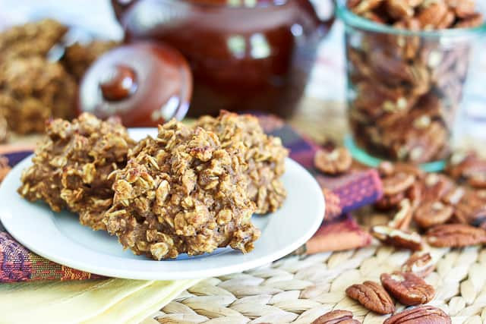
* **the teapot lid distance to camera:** 62.7 cm
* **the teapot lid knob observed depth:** 62.1 cm
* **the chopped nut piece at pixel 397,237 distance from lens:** 54.0 cm
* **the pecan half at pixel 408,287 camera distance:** 49.3 cm
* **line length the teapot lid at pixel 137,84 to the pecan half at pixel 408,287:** 23.5 cm
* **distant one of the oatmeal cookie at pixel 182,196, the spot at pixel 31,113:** the spot at pixel 31,113
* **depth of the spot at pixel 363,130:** 65.9 cm
